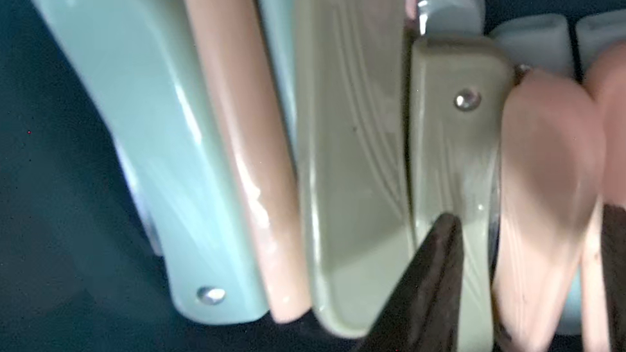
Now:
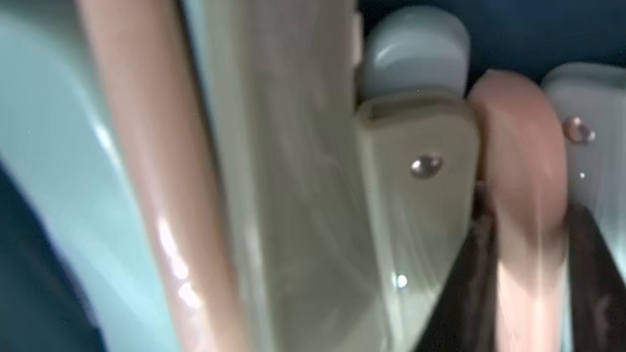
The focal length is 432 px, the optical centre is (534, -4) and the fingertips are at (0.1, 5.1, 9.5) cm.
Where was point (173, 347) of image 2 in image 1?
[225, 272]
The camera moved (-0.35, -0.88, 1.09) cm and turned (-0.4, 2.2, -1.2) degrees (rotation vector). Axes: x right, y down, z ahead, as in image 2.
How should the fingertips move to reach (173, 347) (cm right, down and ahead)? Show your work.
Same point in image 1: (225, 272)
Lens distortion: small
Corrected for the turn = (225, 272) rotated by (0.4, -2.2, 1.2) degrees = (195, 269)
Disparity in y = 269 - 347 = -78 px
Pixels from centre = 269 - (-4) = 273 px
Depth = (focal length · move down - pixels from centre · move ahead) / disparity = (432 · (-0.88) - 273 · 1.09) / (-78) = (-380.16 - 297.57) / (-78) = -677.73 / (-78) = 8.7 cm
Right of the camera ≈ -7.3 cm
Down from the camera ≈ 6.6 cm
Offset = (right, down, depth) - fingertips = (-7.3, 6.6, 8.7) - (0.1, 5.1, 9.5) = (-7.4, 1.5, -0.8) cm
Would closing now pinch that exact spot? no
